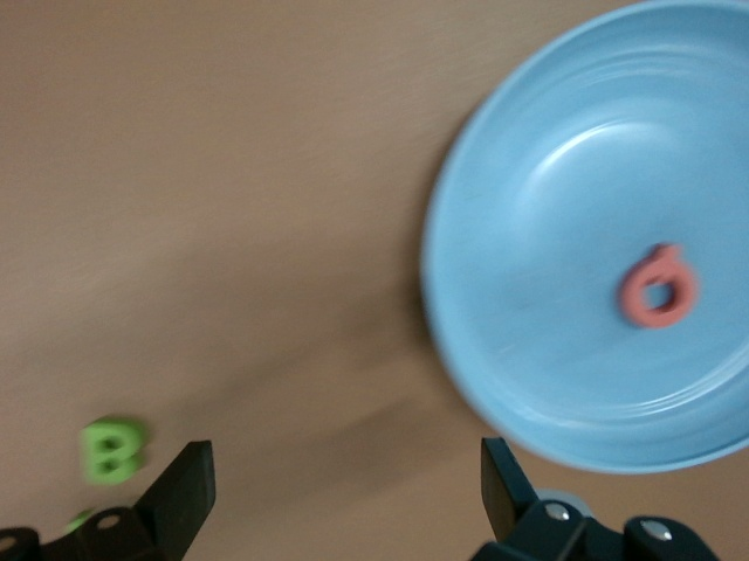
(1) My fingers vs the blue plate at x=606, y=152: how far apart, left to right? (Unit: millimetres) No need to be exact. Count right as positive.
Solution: 113
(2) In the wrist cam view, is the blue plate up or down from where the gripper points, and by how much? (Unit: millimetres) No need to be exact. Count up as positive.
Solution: 112
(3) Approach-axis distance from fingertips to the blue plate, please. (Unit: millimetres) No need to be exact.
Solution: 47
